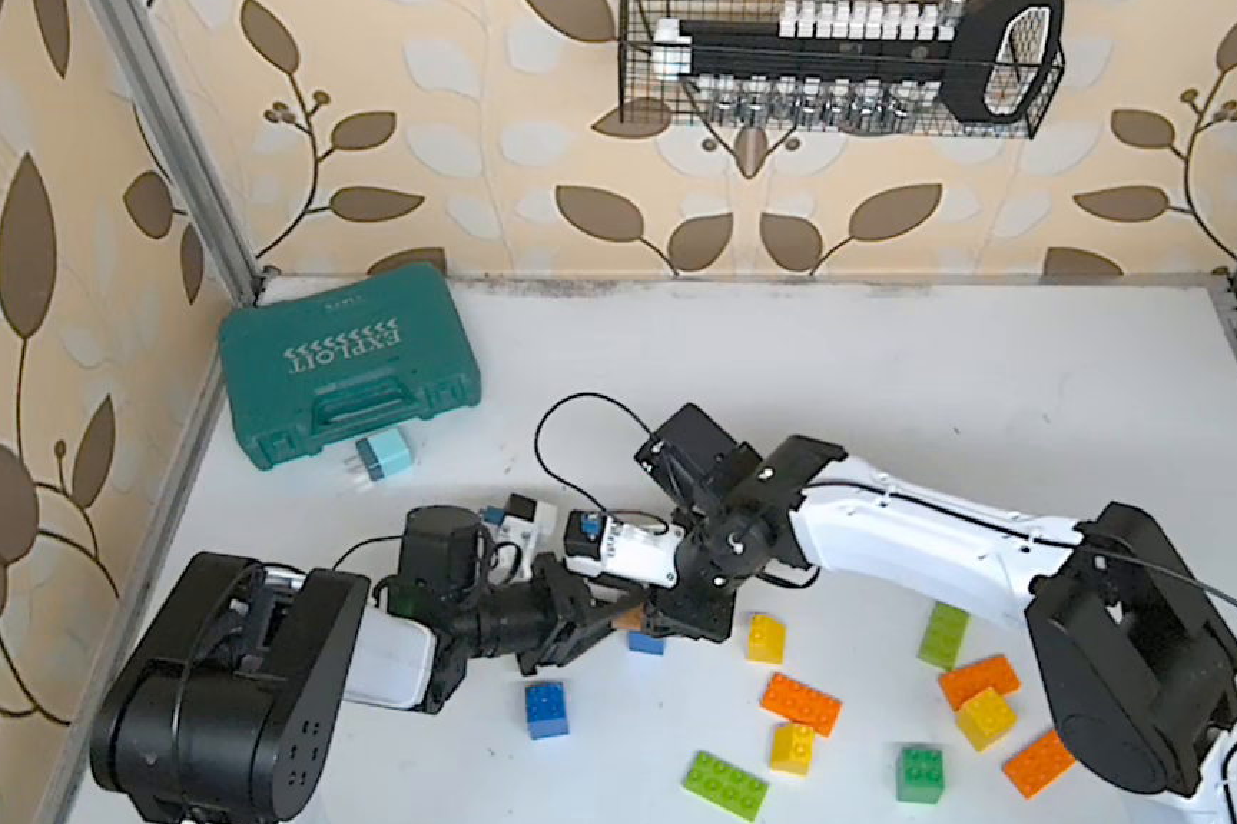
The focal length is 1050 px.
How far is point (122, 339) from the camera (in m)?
1.03
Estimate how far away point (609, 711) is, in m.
0.91
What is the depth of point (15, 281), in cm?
84.2
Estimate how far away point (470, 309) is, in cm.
121.0
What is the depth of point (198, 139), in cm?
110.7
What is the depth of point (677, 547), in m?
0.83
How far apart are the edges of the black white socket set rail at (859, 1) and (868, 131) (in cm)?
11.0
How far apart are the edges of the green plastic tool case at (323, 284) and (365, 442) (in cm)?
19.0
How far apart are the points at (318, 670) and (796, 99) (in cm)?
60.8
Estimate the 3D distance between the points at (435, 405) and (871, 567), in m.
0.58
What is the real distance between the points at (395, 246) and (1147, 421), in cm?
85.8
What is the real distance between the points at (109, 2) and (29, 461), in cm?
42.3
